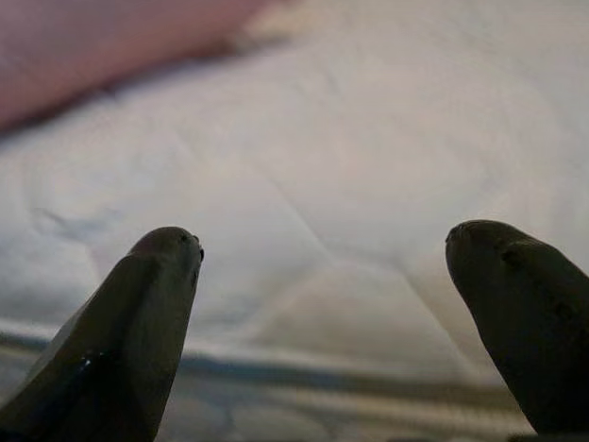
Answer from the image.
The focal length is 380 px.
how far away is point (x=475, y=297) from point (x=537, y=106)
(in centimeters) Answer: About 19.8 cm apart.
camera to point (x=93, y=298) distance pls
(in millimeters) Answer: Close to 68 mm.
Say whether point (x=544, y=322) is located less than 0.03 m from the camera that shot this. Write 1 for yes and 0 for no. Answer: 0
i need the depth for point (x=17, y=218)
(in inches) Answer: Maybe 9.5 in.
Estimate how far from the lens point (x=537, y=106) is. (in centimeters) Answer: About 23.3 cm from the camera.
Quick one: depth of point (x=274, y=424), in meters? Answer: It's about 0.241 m away.
